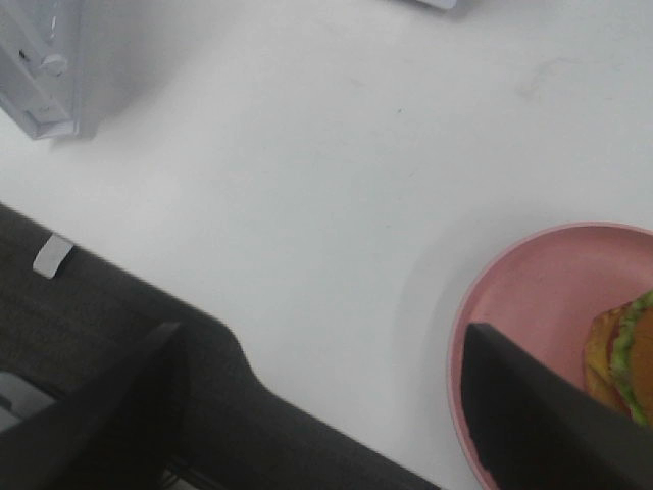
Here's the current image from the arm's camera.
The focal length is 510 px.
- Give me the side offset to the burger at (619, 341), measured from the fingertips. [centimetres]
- Estimate: 16.3 centimetres to the right.
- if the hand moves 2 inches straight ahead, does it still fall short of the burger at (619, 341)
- yep
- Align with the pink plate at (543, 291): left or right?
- From what I can see, right.
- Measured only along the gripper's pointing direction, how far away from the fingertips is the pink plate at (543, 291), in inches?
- 8.0 inches along the approach axis.
